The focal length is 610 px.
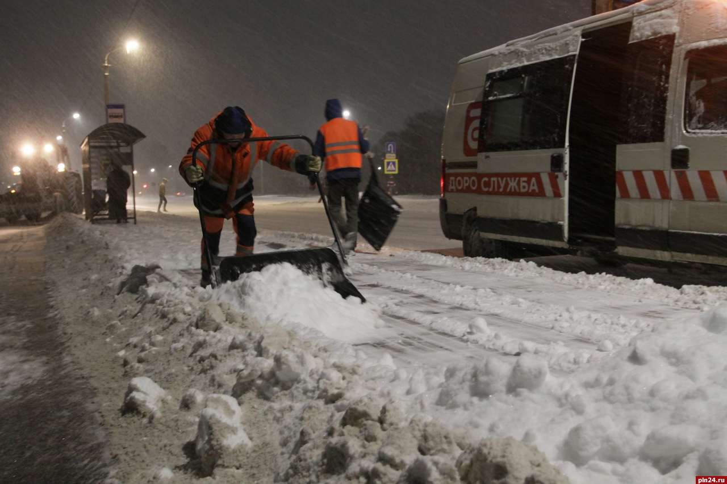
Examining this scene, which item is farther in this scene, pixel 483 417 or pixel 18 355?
pixel 18 355

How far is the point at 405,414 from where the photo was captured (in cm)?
252

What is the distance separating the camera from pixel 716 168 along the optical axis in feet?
16.4

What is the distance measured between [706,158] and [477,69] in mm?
3314

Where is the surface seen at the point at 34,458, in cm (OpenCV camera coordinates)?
(-154, 101, 288)

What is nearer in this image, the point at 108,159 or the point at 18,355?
the point at 18,355

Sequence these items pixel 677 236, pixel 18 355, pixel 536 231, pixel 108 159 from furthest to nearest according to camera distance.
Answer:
pixel 108 159, pixel 536 231, pixel 677 236, pixel 18 355

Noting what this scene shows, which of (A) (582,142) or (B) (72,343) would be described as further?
(A) (582,142)

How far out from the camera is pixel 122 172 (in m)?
18.2

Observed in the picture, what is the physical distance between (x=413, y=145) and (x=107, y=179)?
1522 inches

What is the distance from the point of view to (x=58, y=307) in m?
6.19

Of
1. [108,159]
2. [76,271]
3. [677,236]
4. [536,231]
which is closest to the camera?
[677,236]

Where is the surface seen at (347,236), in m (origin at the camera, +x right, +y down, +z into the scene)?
(-0.22, -0.08, 8.23)

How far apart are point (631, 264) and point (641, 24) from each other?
9.49 feet

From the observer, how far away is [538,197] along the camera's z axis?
6.68 m

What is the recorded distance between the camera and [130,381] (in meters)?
3.60

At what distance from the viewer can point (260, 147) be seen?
228 inches

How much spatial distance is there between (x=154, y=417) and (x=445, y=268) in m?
4.30

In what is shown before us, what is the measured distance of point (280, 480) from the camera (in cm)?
248

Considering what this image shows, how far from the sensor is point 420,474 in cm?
210

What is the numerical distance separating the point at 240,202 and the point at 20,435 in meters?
3.02

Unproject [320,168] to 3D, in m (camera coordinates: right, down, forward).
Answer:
(-0.38, -0.64, 5.37)

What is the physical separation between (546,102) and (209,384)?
482cm
